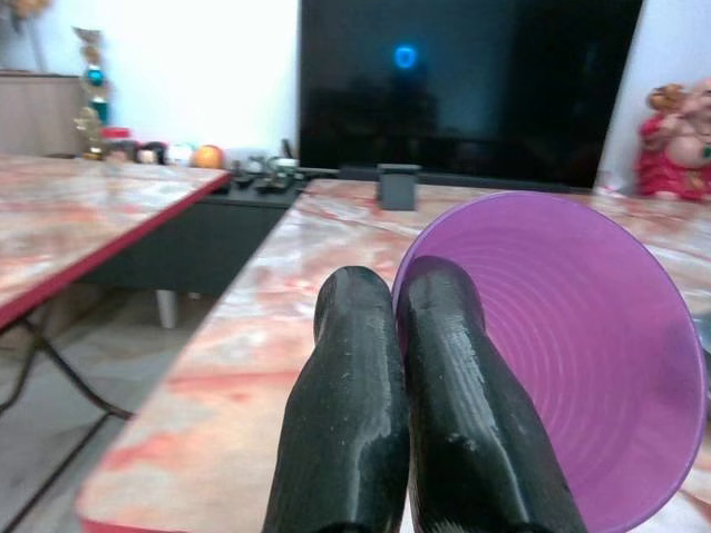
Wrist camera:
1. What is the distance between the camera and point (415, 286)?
Approx. 3.7 in
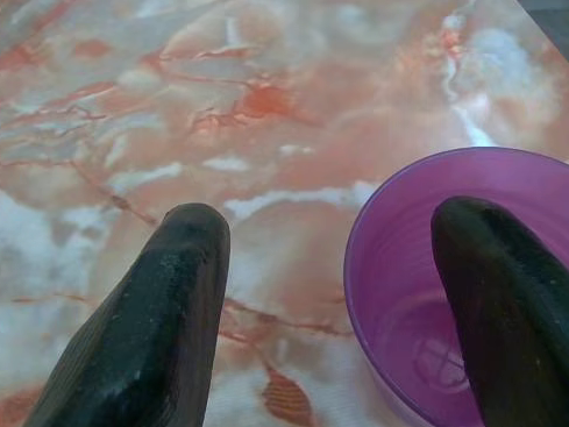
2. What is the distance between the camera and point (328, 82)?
Approx. 10.2 in
